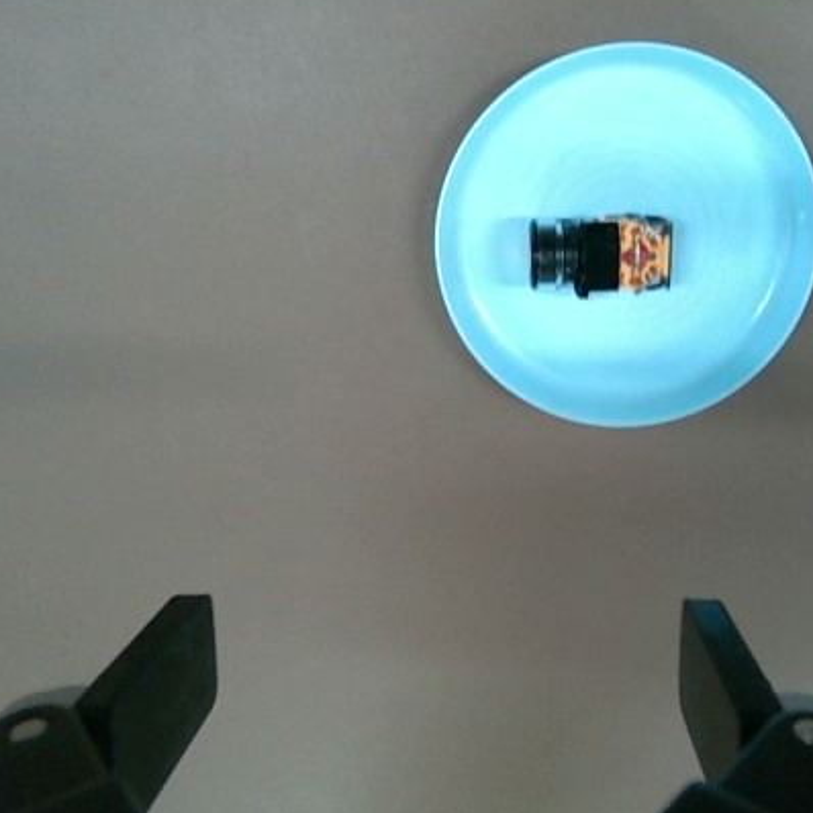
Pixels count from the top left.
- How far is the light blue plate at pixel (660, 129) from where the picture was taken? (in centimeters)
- 37.9 cm
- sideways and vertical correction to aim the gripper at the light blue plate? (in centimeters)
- right 8.8 cm and up 14.4 cm
